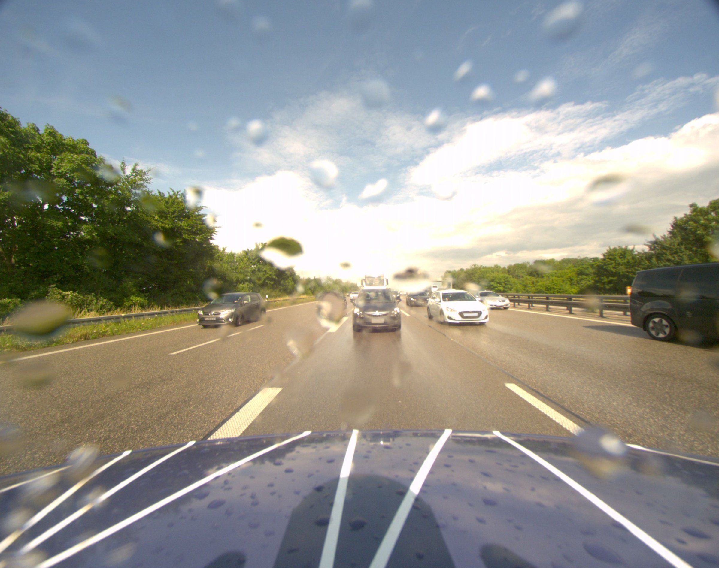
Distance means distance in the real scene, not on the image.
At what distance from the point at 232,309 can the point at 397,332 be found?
7510 millimetres

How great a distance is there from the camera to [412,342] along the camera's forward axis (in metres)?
8.48

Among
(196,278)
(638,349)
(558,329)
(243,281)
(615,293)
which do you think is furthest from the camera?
(243,281)

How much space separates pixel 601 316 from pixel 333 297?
1736 cm

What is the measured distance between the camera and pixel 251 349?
7.85 meters

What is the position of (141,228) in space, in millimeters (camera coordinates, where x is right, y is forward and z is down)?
(-12574, 15687, -3141)

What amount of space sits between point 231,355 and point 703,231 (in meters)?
52.7

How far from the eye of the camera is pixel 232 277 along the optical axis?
27.7 meters

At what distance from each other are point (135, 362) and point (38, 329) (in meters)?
5.33

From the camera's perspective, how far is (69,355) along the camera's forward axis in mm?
7716

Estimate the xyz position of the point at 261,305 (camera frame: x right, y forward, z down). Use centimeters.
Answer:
(-549, 1511, 123)

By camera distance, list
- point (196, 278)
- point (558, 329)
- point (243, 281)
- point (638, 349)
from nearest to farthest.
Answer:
point (638, 349) < point (558, 329) < point (196, 278) < point (243, 281)

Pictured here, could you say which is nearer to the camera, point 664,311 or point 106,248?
point 664,311

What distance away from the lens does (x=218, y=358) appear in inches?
274

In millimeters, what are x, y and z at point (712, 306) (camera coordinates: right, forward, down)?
(7740, 6066, 515)

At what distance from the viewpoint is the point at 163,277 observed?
18.8 m

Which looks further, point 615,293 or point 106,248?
point 106,248

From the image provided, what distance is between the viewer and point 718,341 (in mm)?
5950

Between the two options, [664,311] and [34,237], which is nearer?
[664,311]

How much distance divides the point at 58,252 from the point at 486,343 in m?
18.9

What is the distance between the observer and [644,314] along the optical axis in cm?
750

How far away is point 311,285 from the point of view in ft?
187

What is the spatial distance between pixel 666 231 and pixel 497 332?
147 ft
